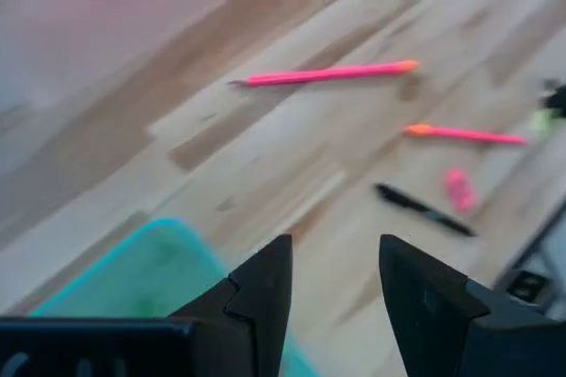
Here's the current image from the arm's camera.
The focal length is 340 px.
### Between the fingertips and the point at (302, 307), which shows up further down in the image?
the point at (302, 307)

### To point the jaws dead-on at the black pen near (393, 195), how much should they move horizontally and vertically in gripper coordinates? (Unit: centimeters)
7.2 centimeters to the right / 6.2 centimeters down

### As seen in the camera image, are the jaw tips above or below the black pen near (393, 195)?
below

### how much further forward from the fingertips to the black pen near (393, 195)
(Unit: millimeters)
220 millimeters

